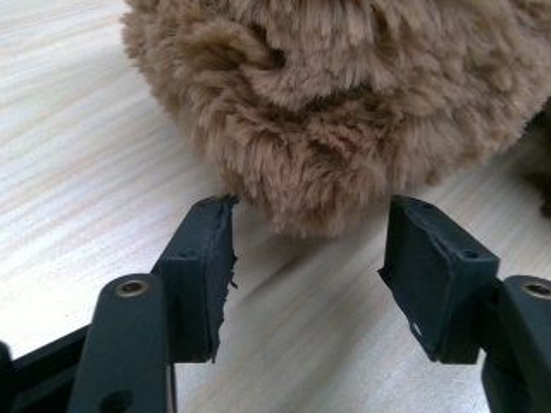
- Does pixel (372, 382) lie farther from the camera than pixel (417, 327)?
Options: No | Yes
- Yes
- Which one is closer to the lens, pixel (417, 298) or pixel (384, 271), in this image?
Options: pixel (384, 271) | pixel (417, 298)
- pixel (417, 298)
- Estimate how far from the lens pixel (531, 135) is.
Options: 17.7cm | 29.8cm
- 17.7cm
- Distance of pixel (445, 148) from the lens?
Options: 10.1cm | 5.8cm
- 10.1cm
- Not the pixel distance, the real one: how far is pixel (384, 271) from pixel (531, 135)?
Options: 25.4cm | 12.1cm | 17.6cm | 36.9cm
- 12.1cm
